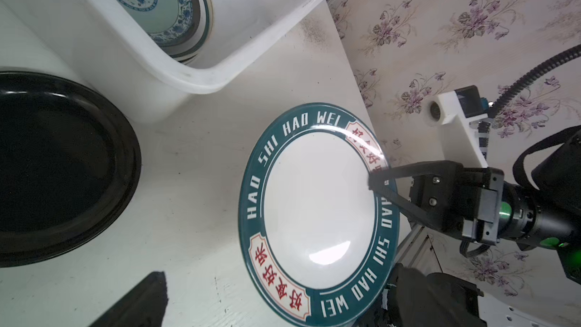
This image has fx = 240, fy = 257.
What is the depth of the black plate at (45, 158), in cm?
19.2
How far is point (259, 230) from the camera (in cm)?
18.6
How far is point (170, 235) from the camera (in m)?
0.261
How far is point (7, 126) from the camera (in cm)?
20.0
